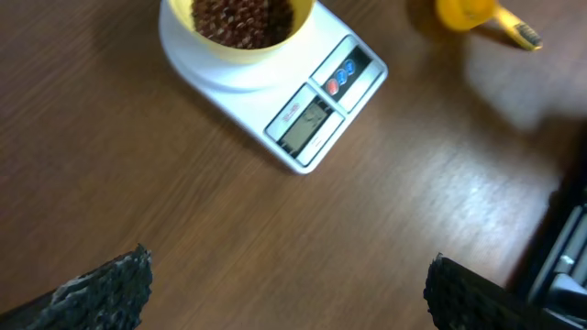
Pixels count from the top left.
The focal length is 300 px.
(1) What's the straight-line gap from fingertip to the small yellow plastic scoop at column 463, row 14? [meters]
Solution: About 0.369 meters straight-line.
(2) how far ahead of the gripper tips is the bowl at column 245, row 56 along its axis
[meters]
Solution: Around 0.188 meters to go.
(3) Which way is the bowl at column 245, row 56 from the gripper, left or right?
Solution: My answer: left.
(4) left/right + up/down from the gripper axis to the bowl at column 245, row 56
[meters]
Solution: Move the gripper 0.040 meters left and 0.045 meters up.
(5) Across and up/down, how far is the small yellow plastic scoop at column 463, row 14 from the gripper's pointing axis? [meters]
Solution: Move 0.192 meters right and 0.079 meters up.
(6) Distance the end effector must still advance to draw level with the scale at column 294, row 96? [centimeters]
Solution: About 22.4 centimeters, forward only.
